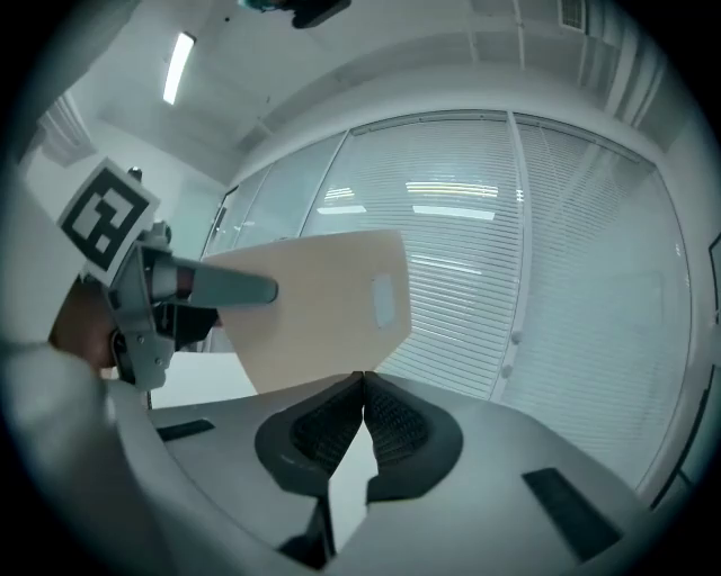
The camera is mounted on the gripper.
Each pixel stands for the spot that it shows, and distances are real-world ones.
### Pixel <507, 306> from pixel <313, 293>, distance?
565 mm

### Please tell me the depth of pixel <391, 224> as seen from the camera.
690 mm

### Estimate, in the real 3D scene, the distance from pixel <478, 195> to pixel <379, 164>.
545 mm

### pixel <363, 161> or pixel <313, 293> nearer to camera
pixel <313, 293>

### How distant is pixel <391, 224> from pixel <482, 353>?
589 mm

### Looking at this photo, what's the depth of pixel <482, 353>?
441 mm

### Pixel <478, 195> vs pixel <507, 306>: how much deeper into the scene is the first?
105 mm

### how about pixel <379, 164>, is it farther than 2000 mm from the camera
no

